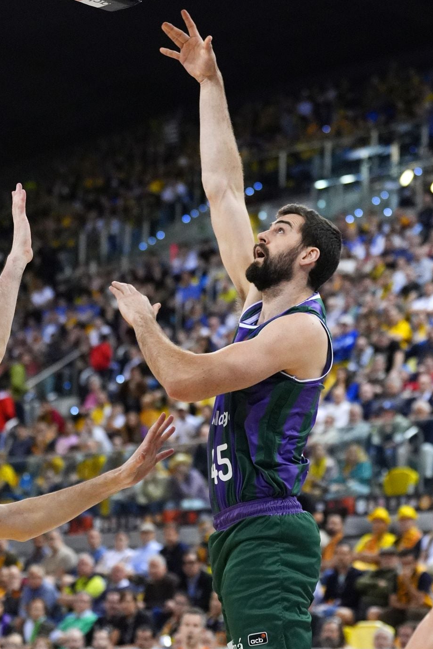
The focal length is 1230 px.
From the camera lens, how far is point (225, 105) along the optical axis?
6155 mm

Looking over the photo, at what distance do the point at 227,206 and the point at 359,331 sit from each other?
11975mm

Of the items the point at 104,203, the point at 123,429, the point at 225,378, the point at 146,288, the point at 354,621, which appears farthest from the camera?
the point at 104,203

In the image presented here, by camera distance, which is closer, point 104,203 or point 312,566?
point 312,566

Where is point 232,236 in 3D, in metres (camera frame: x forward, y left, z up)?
(5.88, -0.08, 0.42)

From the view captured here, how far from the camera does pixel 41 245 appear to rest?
1073 inches

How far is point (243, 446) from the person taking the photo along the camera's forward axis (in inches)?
199

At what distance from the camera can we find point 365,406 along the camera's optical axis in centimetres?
1564

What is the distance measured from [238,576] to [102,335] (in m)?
17.4

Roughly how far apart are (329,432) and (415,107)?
10.9 metres

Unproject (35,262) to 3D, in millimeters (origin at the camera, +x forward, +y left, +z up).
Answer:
(26589, 3912, 1337)

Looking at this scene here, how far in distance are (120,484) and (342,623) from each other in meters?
7.15

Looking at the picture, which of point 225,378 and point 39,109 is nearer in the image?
point 225,378

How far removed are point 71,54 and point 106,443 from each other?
11800mm

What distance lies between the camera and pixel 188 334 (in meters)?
20.4

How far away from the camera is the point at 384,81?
25.5 meters

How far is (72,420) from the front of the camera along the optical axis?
2054 centimetres

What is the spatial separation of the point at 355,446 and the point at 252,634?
951 cm

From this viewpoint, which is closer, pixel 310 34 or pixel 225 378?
pixel 225 378

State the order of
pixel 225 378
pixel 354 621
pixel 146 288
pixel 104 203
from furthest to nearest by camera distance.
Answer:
pixel 104 203
pixel 146 288
pixel 354 621
pixel 225 378

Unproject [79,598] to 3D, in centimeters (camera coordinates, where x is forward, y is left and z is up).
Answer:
(1409, 157, -314)

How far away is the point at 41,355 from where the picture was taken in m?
23.1

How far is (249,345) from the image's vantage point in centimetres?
492
